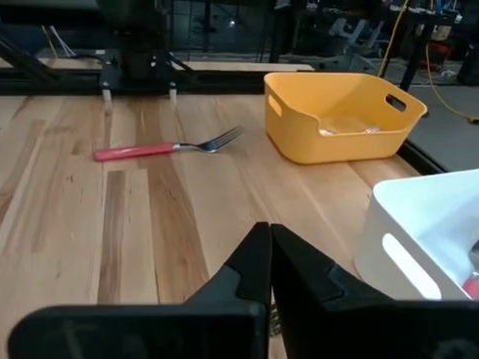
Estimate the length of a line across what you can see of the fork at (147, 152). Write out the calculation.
True size ≈ 18.4 cm
Edge pixels: (98, 161), (235, 138)
Size in the image = sqrt((235 - 98)^2 + (161 - 138)^2) = 139 px
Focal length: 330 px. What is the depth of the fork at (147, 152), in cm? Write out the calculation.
Distance from the camera = focal length * true size / size in the image = 330 * 18.4 / 139 = 43.7 cm
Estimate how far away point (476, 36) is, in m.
3.764
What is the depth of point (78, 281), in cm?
25.7
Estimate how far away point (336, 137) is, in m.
0.403
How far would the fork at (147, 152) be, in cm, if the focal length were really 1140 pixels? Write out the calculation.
Distance from the camera = focal length * true size / size in the image = 1140 * 18.4 / 139 = 150.9 cm
